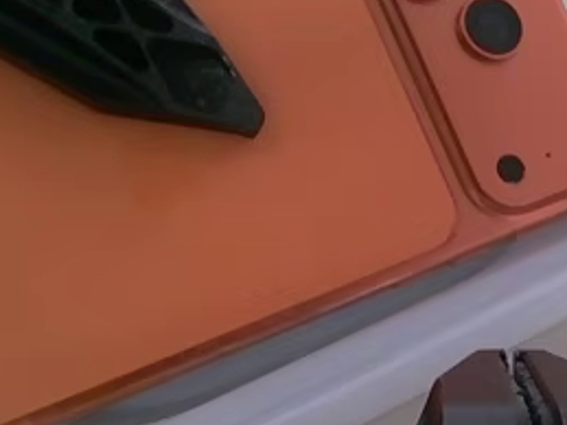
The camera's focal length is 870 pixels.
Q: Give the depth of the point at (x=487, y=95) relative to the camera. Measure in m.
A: 0.186 m
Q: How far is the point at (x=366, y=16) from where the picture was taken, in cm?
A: 18.6 cm
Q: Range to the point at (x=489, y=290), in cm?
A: 18.8 cm
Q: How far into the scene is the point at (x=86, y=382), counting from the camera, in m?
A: 0.153 m
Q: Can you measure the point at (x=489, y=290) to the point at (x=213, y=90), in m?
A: 0.073 m
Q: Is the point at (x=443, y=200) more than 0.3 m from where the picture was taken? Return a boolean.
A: false
